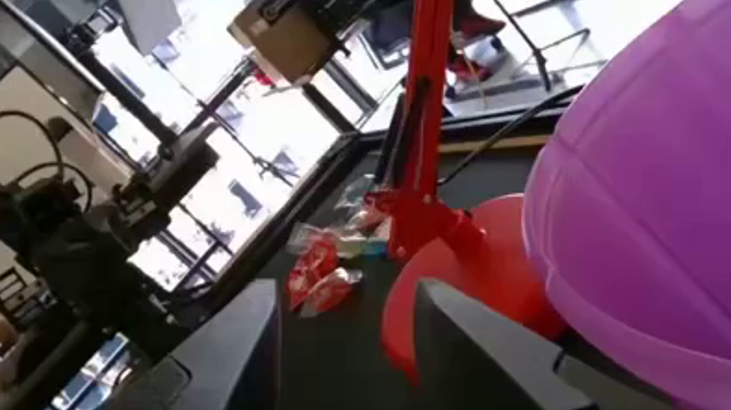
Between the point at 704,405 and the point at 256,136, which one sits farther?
the point at 256,136

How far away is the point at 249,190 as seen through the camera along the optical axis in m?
3.926

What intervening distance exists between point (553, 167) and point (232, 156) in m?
3.823

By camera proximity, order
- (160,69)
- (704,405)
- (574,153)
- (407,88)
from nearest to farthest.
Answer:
(704,405) < (574,153) < (407,88) < (160,69)

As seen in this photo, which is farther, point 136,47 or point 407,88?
point 136,47

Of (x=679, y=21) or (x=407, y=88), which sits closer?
(x=679, y=21)

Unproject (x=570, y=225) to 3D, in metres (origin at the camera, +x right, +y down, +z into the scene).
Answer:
(0.064, 0.006, 0.198)

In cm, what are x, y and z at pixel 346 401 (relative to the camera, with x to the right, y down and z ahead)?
(-1.5, 14.1, 43.3)

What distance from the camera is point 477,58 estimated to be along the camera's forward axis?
356.8cm

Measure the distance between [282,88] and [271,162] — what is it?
4.303 ft

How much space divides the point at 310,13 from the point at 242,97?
5.230 feet

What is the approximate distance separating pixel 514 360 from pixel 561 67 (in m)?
2.959

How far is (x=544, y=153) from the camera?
0.211m

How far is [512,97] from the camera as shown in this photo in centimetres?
294.5

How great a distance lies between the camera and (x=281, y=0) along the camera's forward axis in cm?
244.3

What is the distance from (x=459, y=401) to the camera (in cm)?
8.6

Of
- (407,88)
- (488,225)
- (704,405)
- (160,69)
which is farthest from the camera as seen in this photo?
(160,69)

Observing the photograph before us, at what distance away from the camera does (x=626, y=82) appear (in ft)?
0.731

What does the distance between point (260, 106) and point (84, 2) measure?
1278 mm

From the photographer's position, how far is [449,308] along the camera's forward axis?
9.2cm

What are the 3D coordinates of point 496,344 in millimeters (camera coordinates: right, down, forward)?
(17, 18, 80)

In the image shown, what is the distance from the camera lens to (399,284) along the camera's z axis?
0.442 m

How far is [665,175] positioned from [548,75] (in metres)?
2.747
